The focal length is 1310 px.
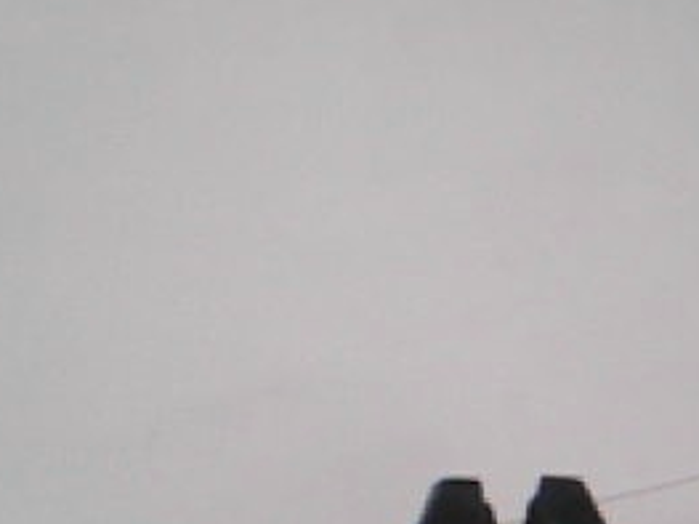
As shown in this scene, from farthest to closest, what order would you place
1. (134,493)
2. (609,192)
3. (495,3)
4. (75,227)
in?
(495,3), (609,192), (75,227), (134,493)

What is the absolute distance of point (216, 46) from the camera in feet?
0.848

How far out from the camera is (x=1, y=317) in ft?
0.623

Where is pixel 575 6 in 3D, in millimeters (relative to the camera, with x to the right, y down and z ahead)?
(51, -58, 292)

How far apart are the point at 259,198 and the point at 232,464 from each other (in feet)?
0.198

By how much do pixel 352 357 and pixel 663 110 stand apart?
0.334 feet

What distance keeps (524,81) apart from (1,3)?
0.103 metres

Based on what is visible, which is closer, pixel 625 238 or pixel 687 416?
pixel 687 416

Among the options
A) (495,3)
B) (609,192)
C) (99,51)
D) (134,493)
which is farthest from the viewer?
(495,3)

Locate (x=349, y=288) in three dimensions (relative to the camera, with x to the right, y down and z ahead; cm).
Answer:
(0.0, 0.4, 20.2)

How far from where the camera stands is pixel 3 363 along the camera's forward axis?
0.183 metres

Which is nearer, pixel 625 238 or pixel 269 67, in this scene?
pixel 625 238

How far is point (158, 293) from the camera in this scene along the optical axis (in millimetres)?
197

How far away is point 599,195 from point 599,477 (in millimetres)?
70

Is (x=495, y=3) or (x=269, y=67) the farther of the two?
(x=495, y=3)

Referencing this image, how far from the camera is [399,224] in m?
0.217

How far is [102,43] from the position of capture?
0.835 ft

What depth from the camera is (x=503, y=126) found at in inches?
9.68

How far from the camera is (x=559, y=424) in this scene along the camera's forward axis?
0.596 feet

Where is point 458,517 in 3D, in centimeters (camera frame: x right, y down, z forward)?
(0.8, 2.0, 10.2)

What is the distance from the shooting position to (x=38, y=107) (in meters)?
0.235

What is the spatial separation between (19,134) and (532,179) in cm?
8.7
